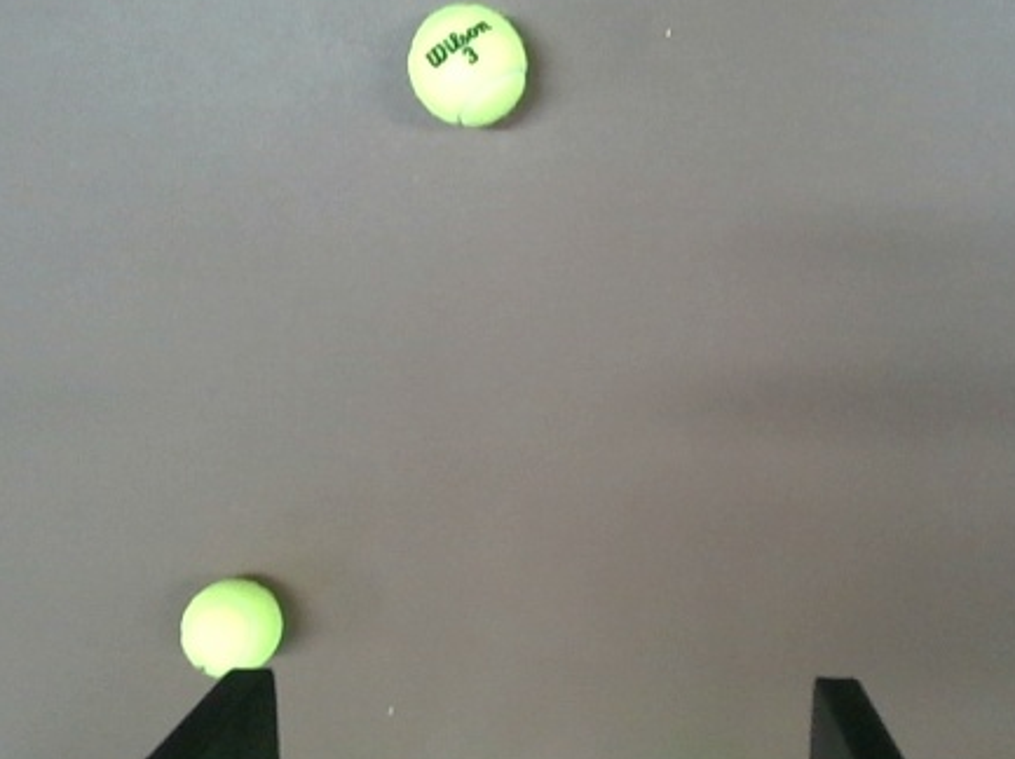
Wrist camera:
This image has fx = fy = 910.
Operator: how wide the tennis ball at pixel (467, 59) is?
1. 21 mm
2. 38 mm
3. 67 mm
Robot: 3.
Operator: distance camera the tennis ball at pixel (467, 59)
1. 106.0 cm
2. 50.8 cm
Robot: 2.
